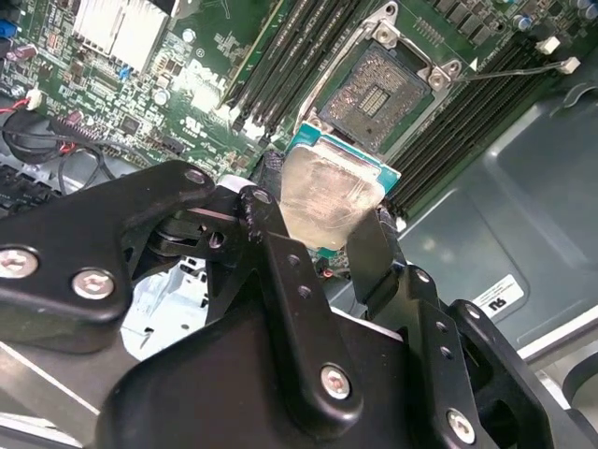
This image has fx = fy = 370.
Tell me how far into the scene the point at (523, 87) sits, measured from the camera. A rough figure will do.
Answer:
24cm
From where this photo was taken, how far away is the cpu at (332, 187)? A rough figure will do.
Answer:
14cm
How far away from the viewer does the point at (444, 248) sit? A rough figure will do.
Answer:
26cm
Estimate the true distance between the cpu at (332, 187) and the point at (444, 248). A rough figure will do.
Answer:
15cm
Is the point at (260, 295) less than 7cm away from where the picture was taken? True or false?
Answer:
False
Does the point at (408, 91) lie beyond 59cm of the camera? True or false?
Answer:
False
